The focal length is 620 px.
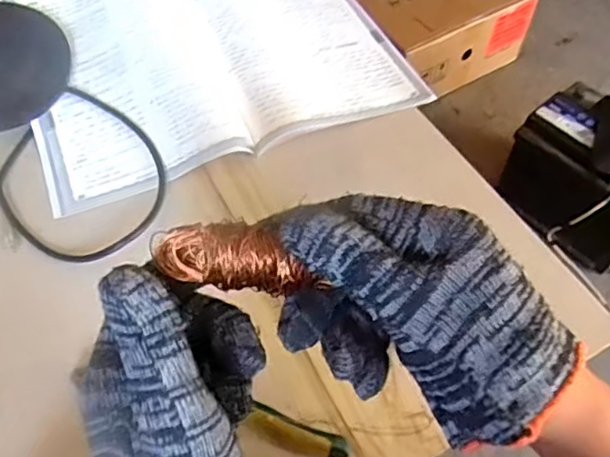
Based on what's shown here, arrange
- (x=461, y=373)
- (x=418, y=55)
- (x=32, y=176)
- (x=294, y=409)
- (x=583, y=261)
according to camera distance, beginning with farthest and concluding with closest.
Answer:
(x=418, y=55)
(x=583, y=261)
(x=32, y=176)
(x=294, y=409)
(x=461, y=373)

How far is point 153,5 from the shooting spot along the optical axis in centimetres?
63.9

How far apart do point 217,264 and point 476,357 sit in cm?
10.5

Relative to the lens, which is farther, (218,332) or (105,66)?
(105,66)

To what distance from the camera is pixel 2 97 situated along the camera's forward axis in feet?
1.889

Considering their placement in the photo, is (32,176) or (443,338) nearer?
(443,338)

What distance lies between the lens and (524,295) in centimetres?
23.9

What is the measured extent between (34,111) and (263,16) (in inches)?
9.94

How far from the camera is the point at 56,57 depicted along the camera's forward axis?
0.593 m

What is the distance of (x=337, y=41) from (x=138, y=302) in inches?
19.32

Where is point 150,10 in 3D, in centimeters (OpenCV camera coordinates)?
(-15.8, -22.3, 63.4)

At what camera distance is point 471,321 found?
231 mm

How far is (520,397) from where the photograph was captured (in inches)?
9.05

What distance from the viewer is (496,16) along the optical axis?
44.09 inches

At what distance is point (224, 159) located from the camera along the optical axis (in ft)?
1.832

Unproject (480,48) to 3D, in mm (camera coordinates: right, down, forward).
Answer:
(329, -337, 1159)

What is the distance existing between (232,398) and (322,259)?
0.077m

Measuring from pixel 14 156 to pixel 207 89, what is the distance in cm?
18.3

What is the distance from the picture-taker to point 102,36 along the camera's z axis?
1.971ft

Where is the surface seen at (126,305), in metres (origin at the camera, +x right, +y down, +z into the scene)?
(-0.064, 0.027, 0.220)

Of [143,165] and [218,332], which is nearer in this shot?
[218,332]

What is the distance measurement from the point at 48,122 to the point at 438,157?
0.361 meters

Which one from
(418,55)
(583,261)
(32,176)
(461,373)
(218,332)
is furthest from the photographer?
(418,55)
